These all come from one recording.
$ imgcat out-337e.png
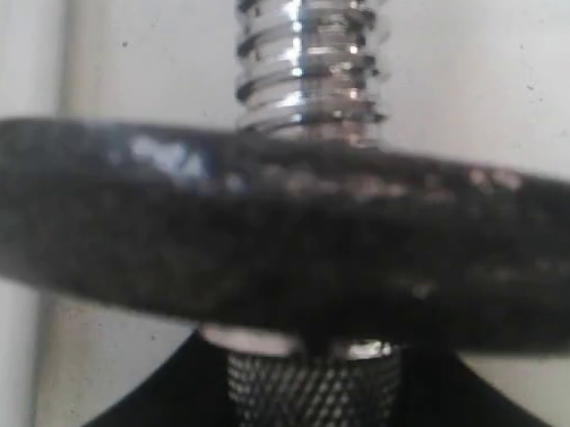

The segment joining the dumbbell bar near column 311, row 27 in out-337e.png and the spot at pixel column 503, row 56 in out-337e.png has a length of 3 in.
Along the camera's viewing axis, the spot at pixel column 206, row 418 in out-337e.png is 3 in out.
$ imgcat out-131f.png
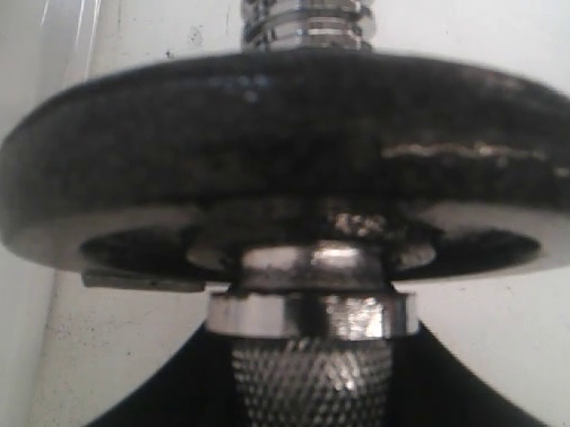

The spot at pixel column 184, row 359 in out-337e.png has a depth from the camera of 3 in.
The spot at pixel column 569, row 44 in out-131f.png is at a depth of 10 in.
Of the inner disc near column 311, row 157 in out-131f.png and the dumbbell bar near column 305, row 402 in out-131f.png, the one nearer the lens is the inner disc.
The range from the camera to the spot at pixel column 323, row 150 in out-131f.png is 2 in.
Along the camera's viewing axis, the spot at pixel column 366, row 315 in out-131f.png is 3 in out.
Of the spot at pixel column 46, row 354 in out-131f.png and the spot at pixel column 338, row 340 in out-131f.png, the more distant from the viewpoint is the spot at pixel column 46, row 354 in out-131f.png.
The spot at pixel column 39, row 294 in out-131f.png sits 7 in from the camera.
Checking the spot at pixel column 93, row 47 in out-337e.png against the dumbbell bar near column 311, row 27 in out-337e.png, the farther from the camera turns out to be the spot at pixel column 93, row 47 in out-337e.png.
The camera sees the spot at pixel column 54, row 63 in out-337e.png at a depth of 5 in.
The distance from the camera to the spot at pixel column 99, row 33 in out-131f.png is 8 in.
